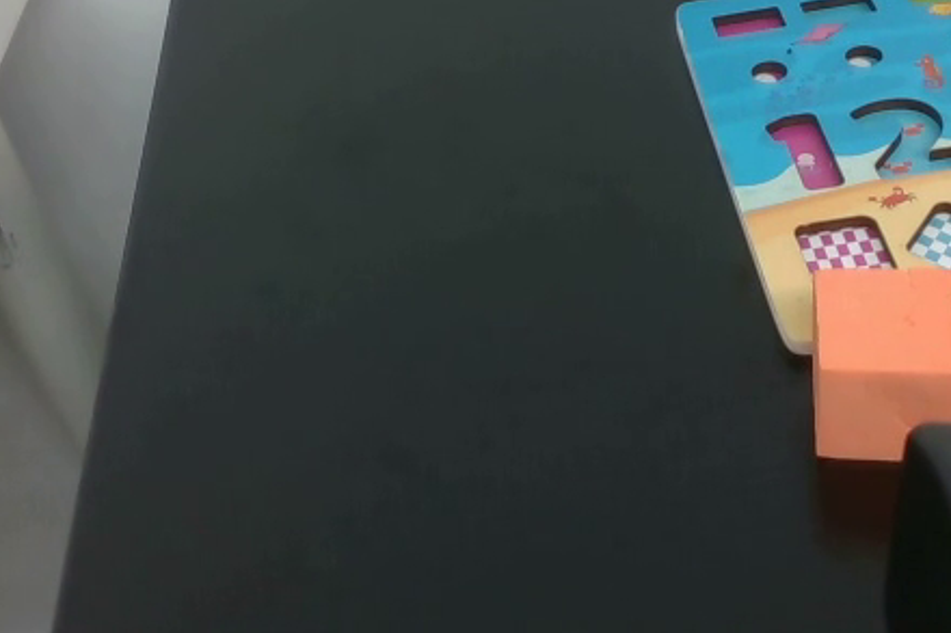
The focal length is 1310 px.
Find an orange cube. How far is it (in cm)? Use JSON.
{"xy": [889, 338], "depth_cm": 32.1}
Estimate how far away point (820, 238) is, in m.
0.393
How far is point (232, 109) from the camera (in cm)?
48.2
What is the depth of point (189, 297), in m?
0.406
